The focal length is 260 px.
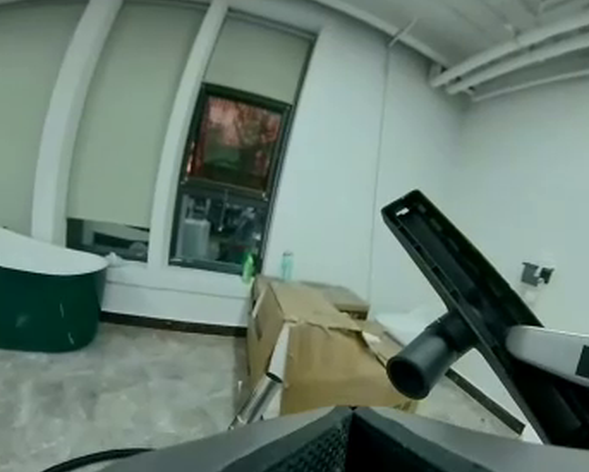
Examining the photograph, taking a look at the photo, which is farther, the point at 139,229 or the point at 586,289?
the point at 139,229

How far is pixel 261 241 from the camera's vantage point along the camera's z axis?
2174 millimetres

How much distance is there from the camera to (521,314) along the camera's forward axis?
13.6cm

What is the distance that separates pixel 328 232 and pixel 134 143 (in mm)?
1603

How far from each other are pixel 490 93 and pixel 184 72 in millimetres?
2456

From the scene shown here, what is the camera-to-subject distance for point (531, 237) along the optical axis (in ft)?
4.283

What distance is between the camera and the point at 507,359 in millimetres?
125

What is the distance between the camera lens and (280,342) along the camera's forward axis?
0.862 metres

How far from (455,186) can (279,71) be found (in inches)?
71.26

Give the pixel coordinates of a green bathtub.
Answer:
[21,289]

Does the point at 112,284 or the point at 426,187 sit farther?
the point at 426,187

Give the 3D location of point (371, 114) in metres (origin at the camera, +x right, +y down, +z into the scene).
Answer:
(0.595, -1.021, 2.008)

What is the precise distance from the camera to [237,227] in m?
2.145

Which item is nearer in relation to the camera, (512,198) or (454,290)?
(454,290)

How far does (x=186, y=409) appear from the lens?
110.5 centimetres

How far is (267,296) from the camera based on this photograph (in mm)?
1201

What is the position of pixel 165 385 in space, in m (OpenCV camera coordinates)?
(-0.740, 0.780, 1.244)

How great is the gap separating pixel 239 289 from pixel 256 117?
135.1 cm
